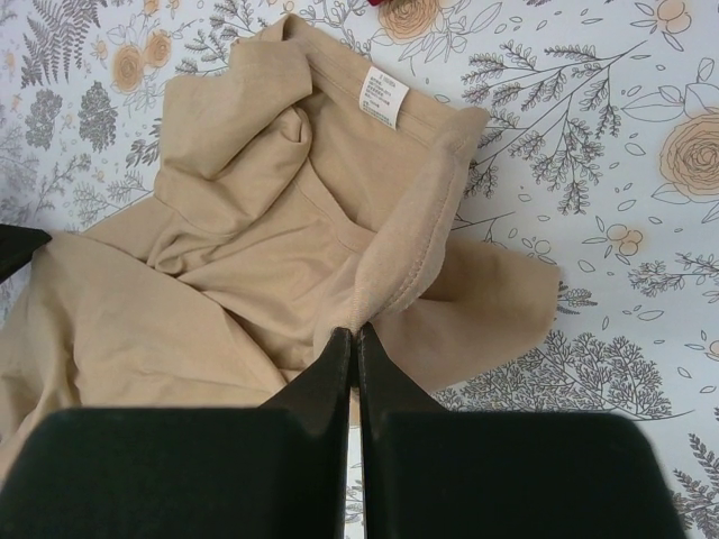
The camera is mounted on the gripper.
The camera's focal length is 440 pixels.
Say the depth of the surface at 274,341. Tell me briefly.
Around 32.7 cm.
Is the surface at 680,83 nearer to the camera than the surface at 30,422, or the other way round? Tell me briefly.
Closer: the surface at 680,83
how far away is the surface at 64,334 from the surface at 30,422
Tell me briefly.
10.3 cm or so.
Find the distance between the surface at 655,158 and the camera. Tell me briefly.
21.6 cm.
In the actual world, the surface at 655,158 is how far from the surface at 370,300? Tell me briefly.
~17.0 cm
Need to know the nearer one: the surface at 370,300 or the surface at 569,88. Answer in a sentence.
The nearer one is the surface at 370,300.
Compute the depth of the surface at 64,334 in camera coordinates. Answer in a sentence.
The surface at 64,334 sits about 44.2 cm away.
